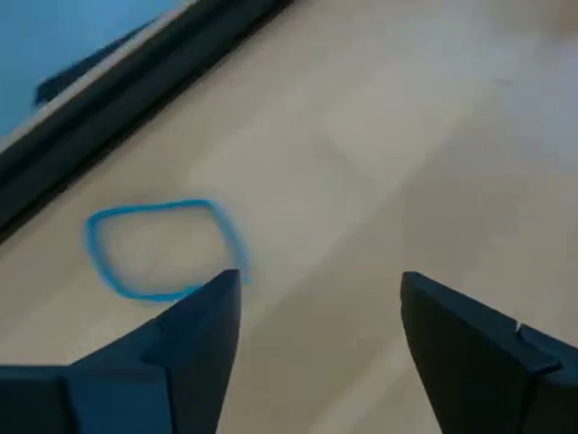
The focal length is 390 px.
### Can you tell how far the spot at pixel (169, 150) is from the camera (inches)?
Looks like 7 inches.

### please estimate depth for the spot at pixel (247, 259)
Measure in inches.
7 inches.

### How distant is the spot at pixel (304, 68) from the spot at pixel (372, 324) (inches)?
About 5 inches apart.

### i need the depth for the spot at pixel (370, 299)
Measure in inches.
7 inches from the camera.

### From where this photo was taken, how far away is the spot at pixel (125, 109) (inches)?
That's 6 inches.

### How far off is the spot at pixel (304, 68) from whoever took this picture (inches)?
7 inches.

### The spot at pixel (370, 299) from the spot at pixel (169, 150), distance (inches)?
Estimated: 4 inches.

### So is the spot at pixel (372, 324) further from the camera than 5 inches, would you say?
yes

